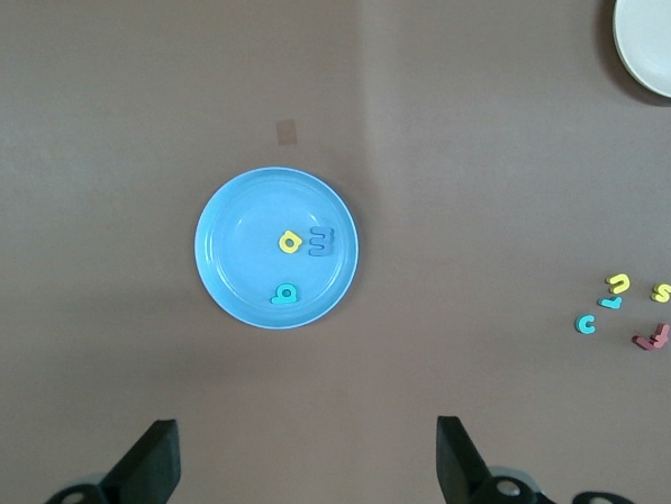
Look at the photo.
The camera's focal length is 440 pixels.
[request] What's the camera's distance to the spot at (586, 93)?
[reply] 54.6 centimeters, roughly.
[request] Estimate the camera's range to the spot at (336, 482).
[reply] Depth: 58.6 centimeters.
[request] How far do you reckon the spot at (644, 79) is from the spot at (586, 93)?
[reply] Looks like 6.7 centimeters.
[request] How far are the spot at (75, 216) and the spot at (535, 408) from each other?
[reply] Straight line: 65.1 centimeters.
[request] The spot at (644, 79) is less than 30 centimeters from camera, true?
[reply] No.
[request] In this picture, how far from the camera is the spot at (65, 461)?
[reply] 57.2 centimeters.
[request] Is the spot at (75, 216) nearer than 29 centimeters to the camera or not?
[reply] No.
